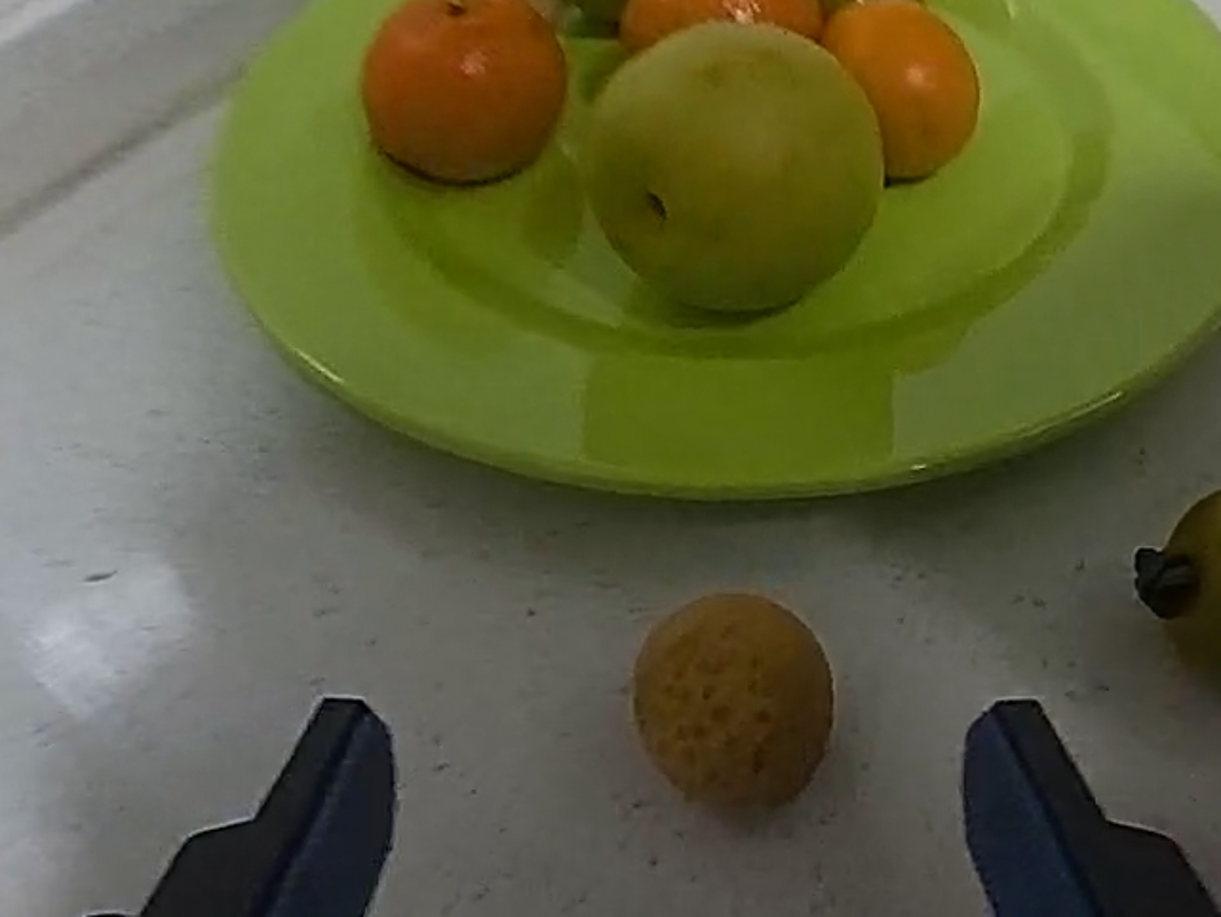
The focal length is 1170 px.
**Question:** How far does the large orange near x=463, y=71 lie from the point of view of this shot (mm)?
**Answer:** 218 millimetres

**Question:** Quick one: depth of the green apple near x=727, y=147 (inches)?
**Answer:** 7.0 inches

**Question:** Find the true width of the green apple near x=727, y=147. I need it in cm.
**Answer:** 4.9 centimetres

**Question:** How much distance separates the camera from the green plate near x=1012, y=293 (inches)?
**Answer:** 8.0 inches

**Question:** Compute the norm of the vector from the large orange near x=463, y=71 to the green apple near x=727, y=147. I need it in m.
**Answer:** 0.069 metres

